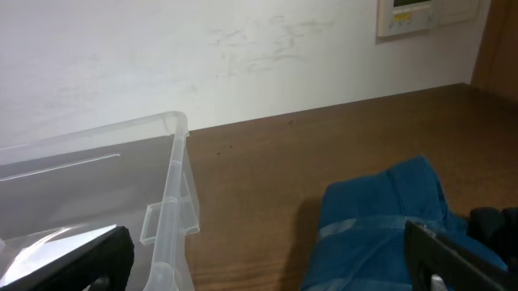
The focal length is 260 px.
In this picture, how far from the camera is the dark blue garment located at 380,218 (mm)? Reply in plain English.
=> 223 mm from the camera.
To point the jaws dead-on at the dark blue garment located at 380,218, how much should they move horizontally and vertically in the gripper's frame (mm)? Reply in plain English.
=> Shift 105 mm right and 79 mm down.
